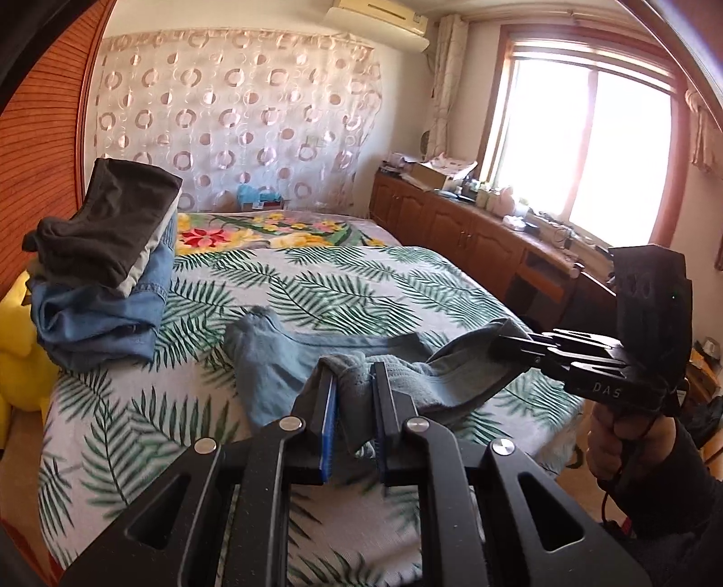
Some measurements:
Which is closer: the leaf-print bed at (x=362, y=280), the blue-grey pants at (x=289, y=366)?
The blue-grey pants, I think.
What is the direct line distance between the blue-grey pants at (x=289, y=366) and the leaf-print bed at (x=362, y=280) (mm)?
Looks like 234 mm.
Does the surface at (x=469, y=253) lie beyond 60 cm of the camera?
Yep
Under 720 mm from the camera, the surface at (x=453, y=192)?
Nope
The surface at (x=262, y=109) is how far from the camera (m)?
Maybe 1.57 m.
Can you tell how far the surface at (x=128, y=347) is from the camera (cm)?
Roughly 20 cm from the viewpoint.
